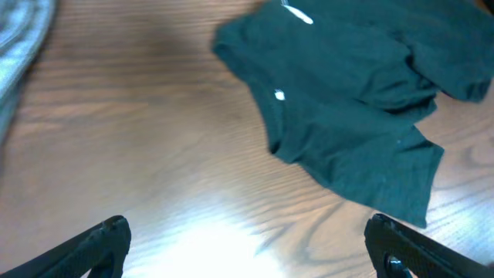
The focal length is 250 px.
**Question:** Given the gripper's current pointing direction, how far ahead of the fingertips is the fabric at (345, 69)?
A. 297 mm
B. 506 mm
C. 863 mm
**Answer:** A.

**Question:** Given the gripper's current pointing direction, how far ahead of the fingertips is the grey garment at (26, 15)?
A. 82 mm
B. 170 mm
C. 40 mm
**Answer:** B.

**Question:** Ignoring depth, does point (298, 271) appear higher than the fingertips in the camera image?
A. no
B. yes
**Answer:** A.

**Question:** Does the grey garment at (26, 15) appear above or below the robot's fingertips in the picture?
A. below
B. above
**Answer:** B.

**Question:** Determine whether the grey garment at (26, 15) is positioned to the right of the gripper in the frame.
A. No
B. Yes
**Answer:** A.

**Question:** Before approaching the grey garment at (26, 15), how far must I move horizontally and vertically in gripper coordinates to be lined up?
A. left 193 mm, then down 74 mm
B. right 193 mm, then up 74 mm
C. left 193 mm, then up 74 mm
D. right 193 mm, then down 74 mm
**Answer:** C.

